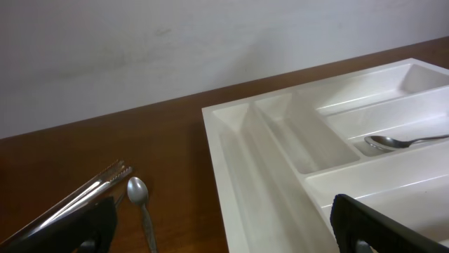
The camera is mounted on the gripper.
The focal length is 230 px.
how much further forward from the gripper tips to the spoon @ column 137, row 190
Give it in centimeters.
Answer: 17.8
Identify whether the spoon @ column 137, row 190 is left or right of the gripper in the image.
Answer: left
